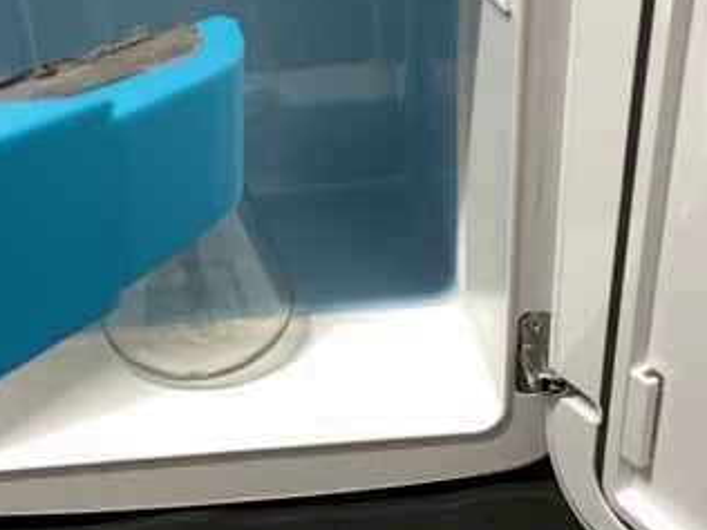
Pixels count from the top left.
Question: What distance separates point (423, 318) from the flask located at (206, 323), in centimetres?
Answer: That's roughly 9.9 centimetres.

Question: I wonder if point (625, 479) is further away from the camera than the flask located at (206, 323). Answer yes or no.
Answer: no

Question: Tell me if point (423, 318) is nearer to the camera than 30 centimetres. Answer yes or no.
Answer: no

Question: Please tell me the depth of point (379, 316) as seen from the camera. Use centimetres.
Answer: It's roughly 44.5 centimetres from the lens.

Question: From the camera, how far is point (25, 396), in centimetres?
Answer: I'd estimate 40.4 centimetres.

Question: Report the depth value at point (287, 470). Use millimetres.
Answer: The depth is 382 millimetres.

